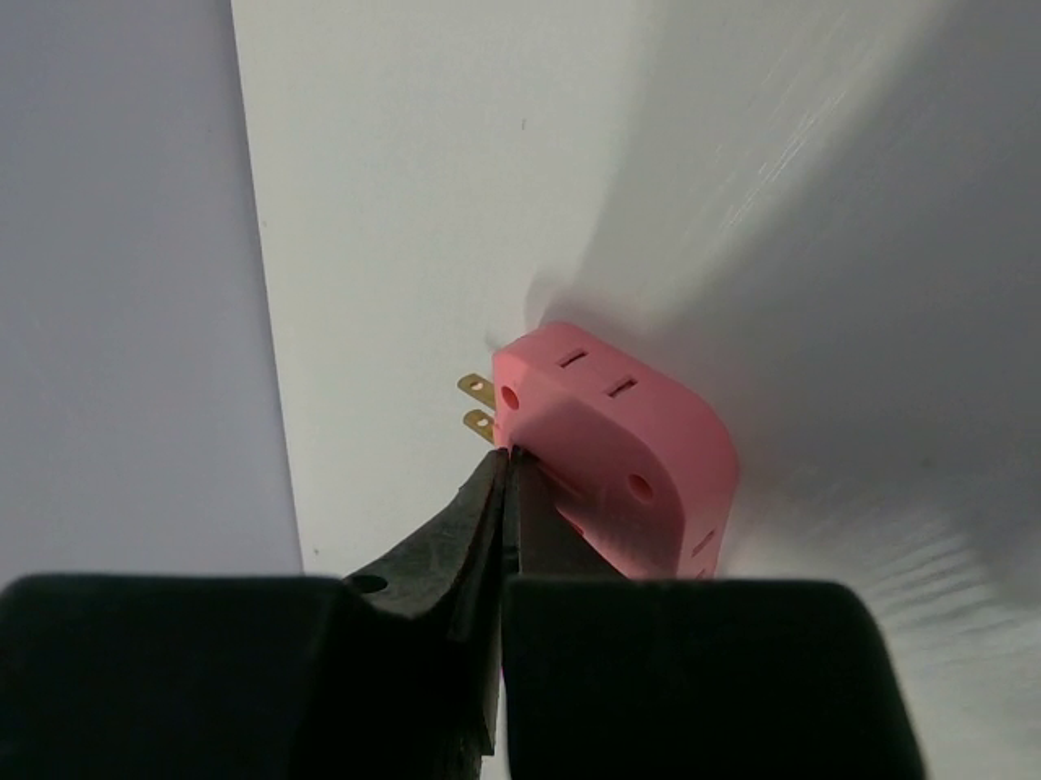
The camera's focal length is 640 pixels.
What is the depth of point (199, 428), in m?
0.352
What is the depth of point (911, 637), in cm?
10.4
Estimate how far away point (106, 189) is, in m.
0.209
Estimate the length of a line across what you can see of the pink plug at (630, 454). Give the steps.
True size ≈ 5.7 cm
Opposite edges: (519, 338), (720, 548)
Size in pixels = √((720 - 519)² + (548 - 338)²) = 291 px
